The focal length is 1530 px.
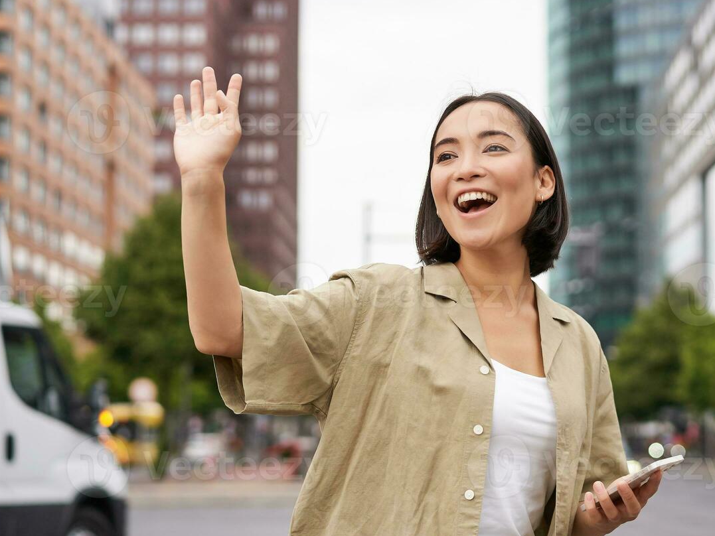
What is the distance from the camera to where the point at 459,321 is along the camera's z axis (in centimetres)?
246

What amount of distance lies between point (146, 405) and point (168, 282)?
16.0 metres

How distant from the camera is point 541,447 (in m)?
2.47

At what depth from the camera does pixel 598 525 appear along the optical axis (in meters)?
2.58

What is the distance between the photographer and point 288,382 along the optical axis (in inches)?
88.8

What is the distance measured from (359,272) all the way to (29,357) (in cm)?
952

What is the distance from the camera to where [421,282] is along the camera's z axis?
8.27 ft

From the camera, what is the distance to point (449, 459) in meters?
2.35

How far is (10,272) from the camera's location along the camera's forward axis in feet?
37.4

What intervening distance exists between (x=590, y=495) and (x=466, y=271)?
0.43 m

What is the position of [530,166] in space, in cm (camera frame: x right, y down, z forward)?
(30, -17, 262)

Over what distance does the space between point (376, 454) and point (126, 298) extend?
128ft

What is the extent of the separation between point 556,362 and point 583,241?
27.8 m

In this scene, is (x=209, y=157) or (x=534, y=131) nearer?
(x=209, y=157)

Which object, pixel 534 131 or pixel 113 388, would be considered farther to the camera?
pixel 113 388

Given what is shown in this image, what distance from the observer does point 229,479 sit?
130 feet

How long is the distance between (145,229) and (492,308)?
39.5 metres

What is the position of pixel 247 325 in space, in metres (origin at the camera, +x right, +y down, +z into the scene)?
(-0.15, 0.08, 2.19)

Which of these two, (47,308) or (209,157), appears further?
(47,308)

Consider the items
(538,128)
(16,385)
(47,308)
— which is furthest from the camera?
(47,308)

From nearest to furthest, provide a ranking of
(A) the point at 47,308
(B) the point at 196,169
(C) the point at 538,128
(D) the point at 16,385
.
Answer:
(B) the point at 196,169, (C) the point at 538,128, (D) the point at 16,385, (A) the point at 47,308

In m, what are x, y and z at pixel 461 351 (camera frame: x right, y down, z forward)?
(0.16, 0.13, 2.43)

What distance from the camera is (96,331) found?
43.6 metres
